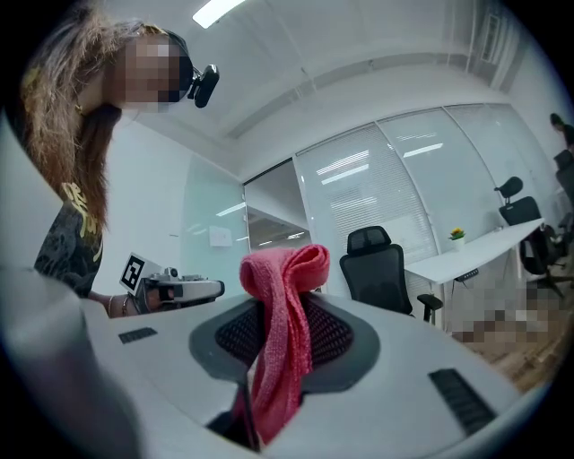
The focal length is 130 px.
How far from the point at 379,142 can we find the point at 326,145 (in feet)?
2.065

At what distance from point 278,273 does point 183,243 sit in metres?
1.311

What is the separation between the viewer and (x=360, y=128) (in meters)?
1.314

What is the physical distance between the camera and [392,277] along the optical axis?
2.833 ft

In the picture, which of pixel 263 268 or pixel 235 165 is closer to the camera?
pixel 263 268

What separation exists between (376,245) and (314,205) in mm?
741

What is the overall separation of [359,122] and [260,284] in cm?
199.6

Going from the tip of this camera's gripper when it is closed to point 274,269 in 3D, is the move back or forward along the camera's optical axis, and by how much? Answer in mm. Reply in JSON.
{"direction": "back", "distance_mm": 24}

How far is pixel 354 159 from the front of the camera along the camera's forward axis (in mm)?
1315

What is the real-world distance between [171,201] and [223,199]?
26.22 inches

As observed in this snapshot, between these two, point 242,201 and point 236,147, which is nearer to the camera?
point 242,201

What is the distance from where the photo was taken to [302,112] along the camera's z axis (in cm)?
172.7

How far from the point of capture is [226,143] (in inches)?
87.02

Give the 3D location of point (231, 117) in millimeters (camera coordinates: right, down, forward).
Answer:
(-962, -1880, 1859)

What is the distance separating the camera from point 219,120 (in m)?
1.848

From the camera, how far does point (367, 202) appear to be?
1.191 m

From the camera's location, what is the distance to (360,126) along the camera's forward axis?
51.12 inches

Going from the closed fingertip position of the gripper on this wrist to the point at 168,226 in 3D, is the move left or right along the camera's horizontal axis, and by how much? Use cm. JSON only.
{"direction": "left", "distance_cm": 100.6}

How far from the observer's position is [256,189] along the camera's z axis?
2.050 m

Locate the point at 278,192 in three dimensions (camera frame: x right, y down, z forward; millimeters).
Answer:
(-132, -496, 1897)

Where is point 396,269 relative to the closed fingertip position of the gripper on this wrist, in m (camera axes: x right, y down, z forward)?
(0.861, 0.280, 0.758)

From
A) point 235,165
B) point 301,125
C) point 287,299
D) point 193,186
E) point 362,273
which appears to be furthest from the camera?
point 235,165

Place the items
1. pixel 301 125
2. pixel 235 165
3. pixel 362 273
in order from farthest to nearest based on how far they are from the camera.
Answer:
pixel 235 165 > pixel 301 125 > pixel 362 273

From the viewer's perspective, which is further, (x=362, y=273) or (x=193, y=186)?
(x=193, y=186)

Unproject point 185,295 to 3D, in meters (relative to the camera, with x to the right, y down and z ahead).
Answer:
(-0.156, 0.104, 0.164)

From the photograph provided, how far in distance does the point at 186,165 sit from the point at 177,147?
9.86 inches

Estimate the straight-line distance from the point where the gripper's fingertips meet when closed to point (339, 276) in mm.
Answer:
1257
